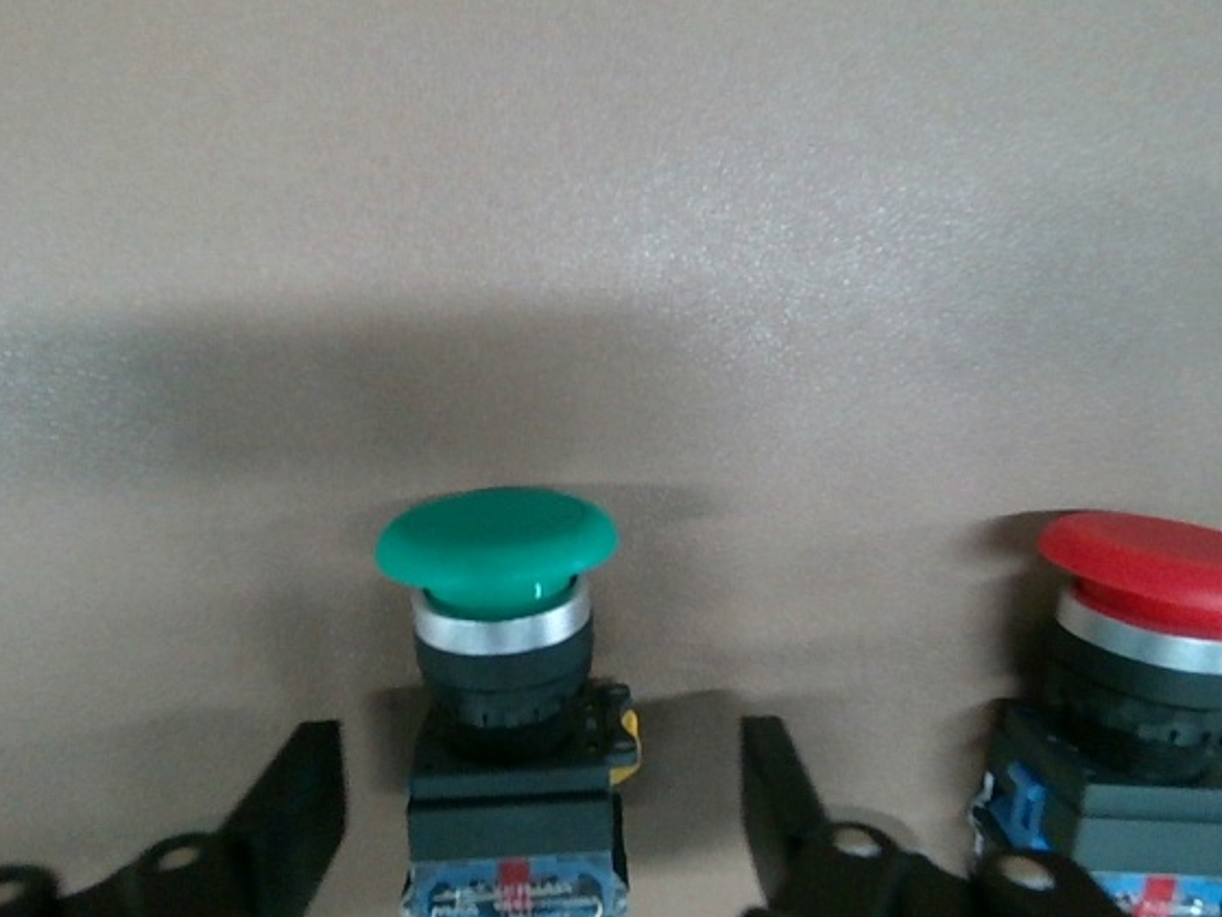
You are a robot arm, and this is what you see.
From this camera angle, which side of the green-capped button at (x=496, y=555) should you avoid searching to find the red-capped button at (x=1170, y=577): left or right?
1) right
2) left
2)
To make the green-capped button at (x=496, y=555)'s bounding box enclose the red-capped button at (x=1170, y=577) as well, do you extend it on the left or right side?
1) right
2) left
1)
